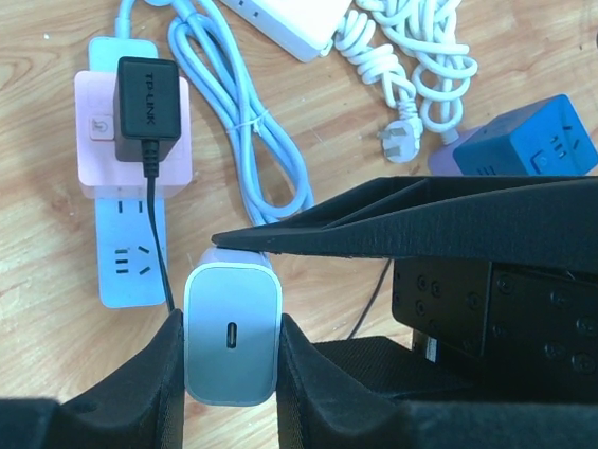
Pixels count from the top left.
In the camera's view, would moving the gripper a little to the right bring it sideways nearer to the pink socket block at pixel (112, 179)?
no
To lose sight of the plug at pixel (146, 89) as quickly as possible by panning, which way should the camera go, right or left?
right
